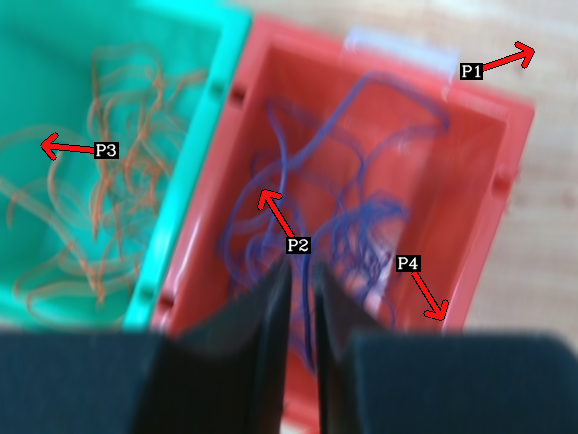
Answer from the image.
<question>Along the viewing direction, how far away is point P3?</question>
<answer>0.224 m</answer>
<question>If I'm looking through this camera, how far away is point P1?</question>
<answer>0.217 m</answer>
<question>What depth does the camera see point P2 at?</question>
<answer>0.211 m</answer>
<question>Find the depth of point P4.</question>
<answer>0.149 m</answer>
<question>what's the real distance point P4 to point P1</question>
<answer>0.175 m</answer>
